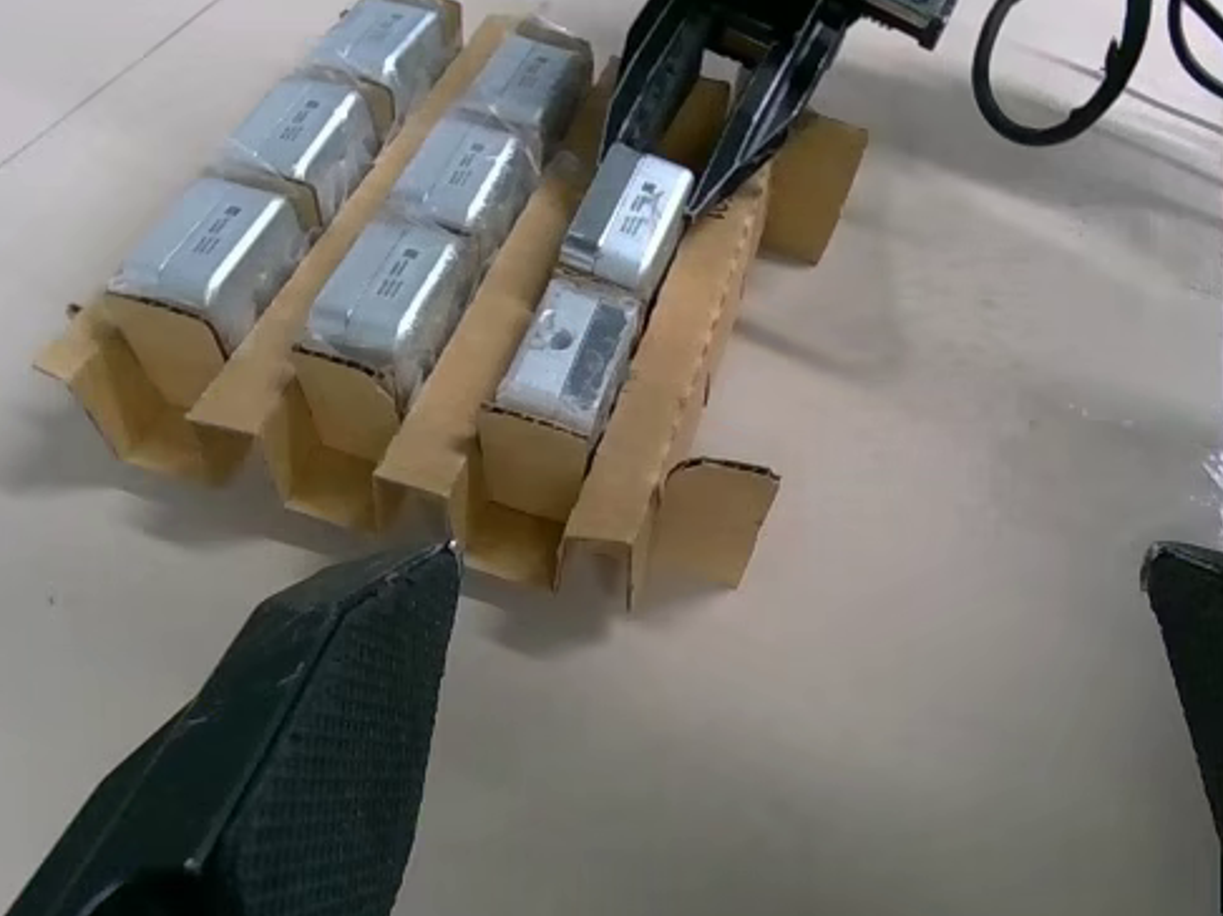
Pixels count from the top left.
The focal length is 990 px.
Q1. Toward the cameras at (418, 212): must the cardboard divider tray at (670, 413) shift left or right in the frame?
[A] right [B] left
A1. B

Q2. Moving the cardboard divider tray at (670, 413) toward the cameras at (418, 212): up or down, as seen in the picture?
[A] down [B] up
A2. B

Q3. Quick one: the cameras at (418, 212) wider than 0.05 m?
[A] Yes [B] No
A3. B

